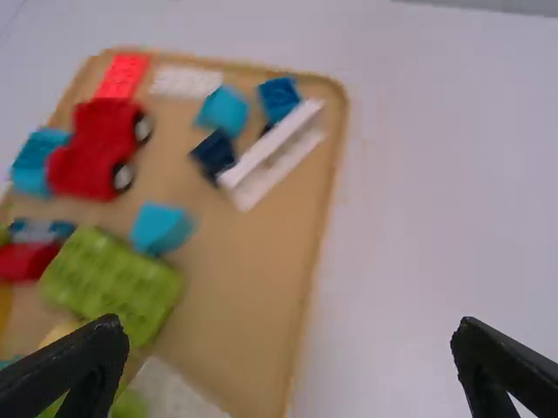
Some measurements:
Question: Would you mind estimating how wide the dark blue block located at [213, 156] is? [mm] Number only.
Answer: 33

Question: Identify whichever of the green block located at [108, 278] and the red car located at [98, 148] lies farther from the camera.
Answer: red car

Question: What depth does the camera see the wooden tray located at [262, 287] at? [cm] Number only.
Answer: 25.3

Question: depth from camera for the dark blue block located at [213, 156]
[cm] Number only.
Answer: 26.2

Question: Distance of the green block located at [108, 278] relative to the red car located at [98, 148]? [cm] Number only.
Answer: 11.2

